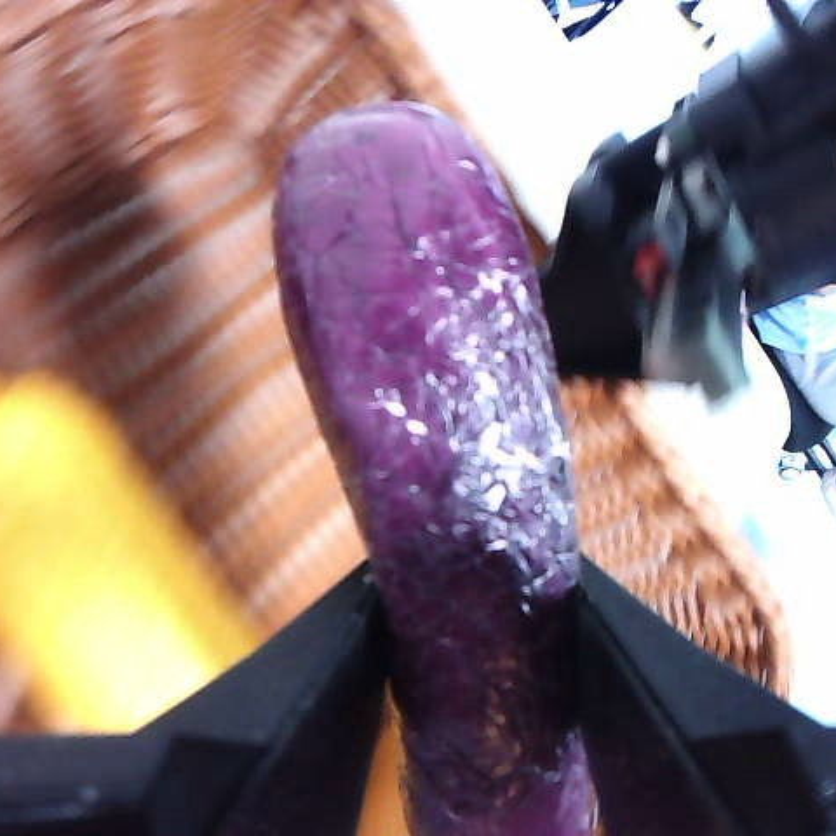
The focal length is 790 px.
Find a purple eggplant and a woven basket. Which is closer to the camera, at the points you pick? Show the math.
Purple eggplant: pixel (411, 295), depth ≈ 9.6 cm
Woven basket: pixel (82, 235), depth ≈ 23.4 cm
Depths: 9.6 < 23.4
Closer: purple eggplant
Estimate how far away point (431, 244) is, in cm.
9.6
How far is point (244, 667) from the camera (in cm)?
9.2
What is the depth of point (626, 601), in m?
0.112
